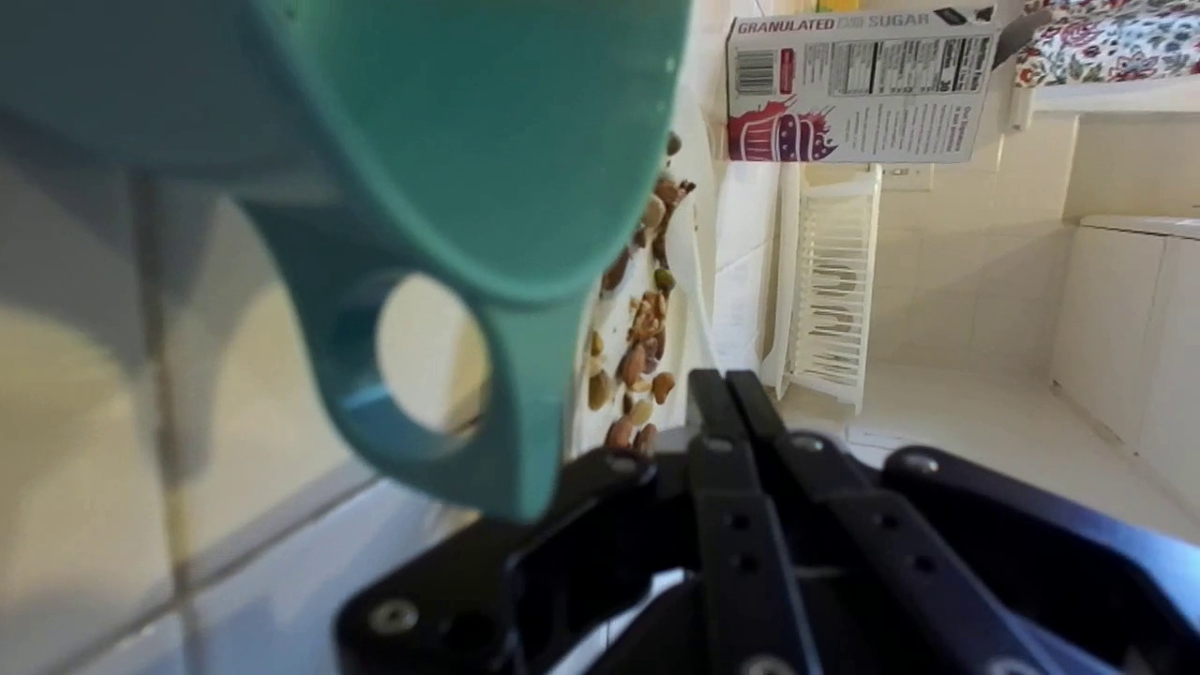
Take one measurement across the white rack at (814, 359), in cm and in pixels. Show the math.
Physical size: about 30.9 cm
Edge pixels: (812, 388), (829, 184)
Apparent size = sqrt((829 - 812)^2 + (388 - 184)^2) = 205 px
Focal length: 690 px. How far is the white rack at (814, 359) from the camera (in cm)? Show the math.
Distance = focal length * physical size / apparent size = 690 * 30.9 / 205 = 104.0 cm
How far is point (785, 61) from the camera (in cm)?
47.3
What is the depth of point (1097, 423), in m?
1.04
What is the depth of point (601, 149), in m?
0.10
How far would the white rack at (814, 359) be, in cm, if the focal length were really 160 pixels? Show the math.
Distance = focal length * physical size / apparent size = 160 * 30.9 / 205 = 24.1 cm
